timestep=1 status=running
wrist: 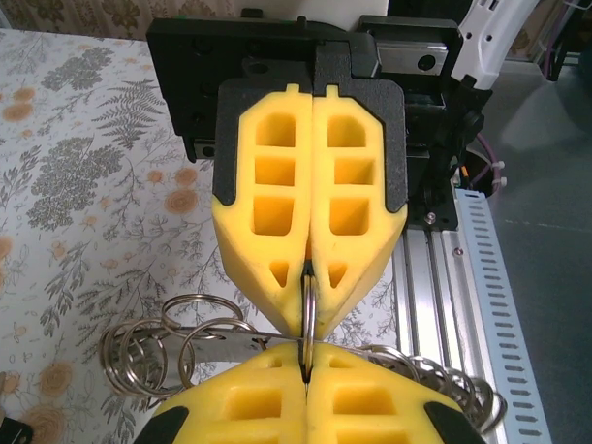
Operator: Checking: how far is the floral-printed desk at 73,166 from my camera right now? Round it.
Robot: The depth is 49 cm.
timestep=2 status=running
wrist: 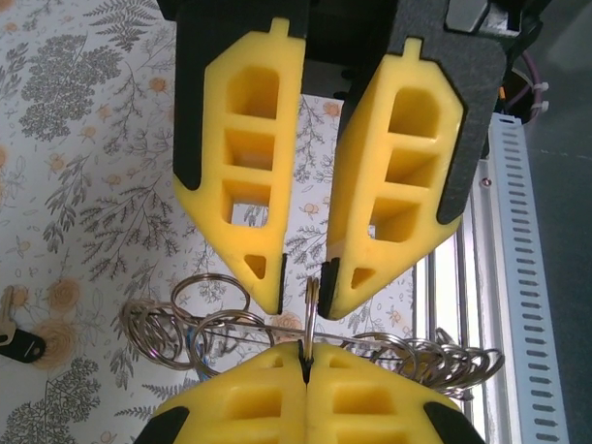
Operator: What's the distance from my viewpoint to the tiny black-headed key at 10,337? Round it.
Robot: Estimated at 31 cm.
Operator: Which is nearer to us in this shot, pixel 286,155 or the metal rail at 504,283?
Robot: Pixel 286,155 is closer to the camera.
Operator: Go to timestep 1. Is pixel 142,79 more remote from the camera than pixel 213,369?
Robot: yes
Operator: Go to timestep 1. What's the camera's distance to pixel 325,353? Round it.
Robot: Estimated at 8 cm.
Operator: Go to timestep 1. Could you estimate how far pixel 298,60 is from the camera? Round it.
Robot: Roughly 12 cm from the viewpoint.
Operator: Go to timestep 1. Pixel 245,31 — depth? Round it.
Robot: Approximately 11 cm.
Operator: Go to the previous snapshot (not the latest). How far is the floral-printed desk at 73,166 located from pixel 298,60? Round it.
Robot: approx 47 cm
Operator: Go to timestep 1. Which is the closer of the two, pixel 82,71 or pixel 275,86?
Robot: I'd say pixel 275,86.
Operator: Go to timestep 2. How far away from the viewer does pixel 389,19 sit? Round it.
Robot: 8 cm, roughly.
